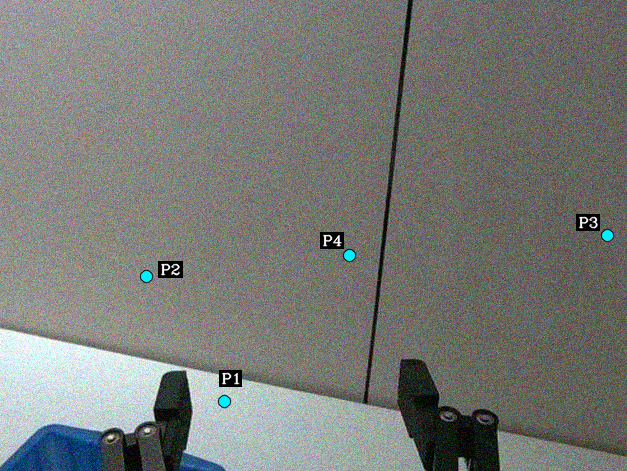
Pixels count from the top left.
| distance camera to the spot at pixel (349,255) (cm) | 53.1 |
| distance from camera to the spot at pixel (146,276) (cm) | 59.6 |
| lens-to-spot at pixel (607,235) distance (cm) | 46.6 |
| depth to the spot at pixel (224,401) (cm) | 56.6 |
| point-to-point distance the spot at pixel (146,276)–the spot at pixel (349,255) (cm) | 25.1 |
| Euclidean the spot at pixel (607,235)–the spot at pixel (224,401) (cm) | 42.7 |
